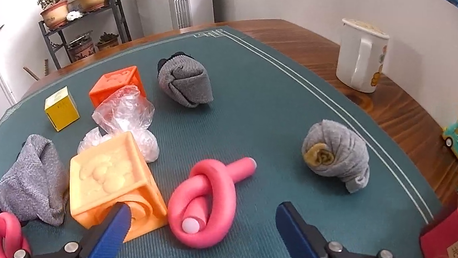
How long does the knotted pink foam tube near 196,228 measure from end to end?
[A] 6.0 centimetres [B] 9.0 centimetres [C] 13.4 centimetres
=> [A]
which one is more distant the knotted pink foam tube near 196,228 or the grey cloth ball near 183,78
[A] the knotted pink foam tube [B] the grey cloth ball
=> [B]
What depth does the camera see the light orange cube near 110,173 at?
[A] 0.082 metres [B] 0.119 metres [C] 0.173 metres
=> [B]
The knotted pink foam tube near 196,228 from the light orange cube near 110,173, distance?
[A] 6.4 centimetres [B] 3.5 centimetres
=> [A]
